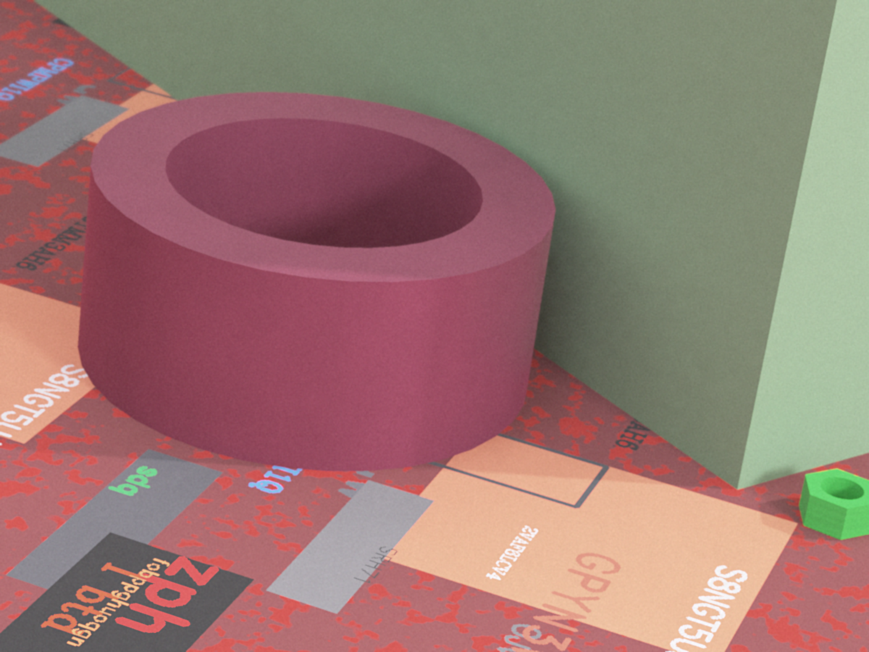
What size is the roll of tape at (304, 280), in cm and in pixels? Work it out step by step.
Real size ≈ 10.8 cm
Endpoints: (85, 245), (537, 318)
Size in the image = √((537 - 85)² + (318 - 245)²) = 458 px
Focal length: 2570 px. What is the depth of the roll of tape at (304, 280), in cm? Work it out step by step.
Distance from the camera = focal length · real size / size in the image = 2570 · 10.8 / 458 = 60.6 cm
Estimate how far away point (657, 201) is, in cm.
60.7
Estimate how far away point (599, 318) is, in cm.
63.1
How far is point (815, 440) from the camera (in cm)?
61.2
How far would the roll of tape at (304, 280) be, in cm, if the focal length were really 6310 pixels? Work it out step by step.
Distance from the camera = focal length · real size / size in the image = 6310 · 10.8 / 458 = 148.8 cm
